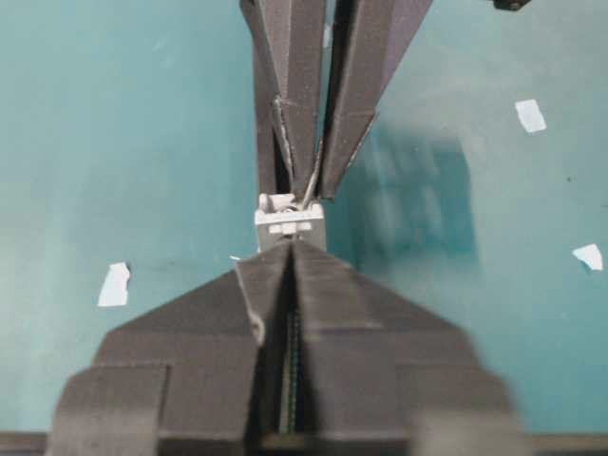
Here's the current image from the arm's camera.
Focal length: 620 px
Query: how far away is the squarish metal fitting at (290, 218) from the camera in this shot
Result: 0.180 m
Query: Is point (528, 282) less than 0.1 m away from where the picture was taken? Return a boolean.
Result: false
Query: Measure the straight-line distance from the squarish metal fitting at (290, 218) to point (411, 85).
Result: 0.136 m
Query: What depth does the camera see point (428, 123) at?
Result: 0.273 m
Query: Compare the depth of point (133, 77) and point (509, 354). Which is farther?
Result: point (133, 77)
Query: Point (133, 77) to point (509, 354), how far?
Result: 0.211 m
Query: What's the camera's distance to point (234, 110)?
Result: 0.283 m
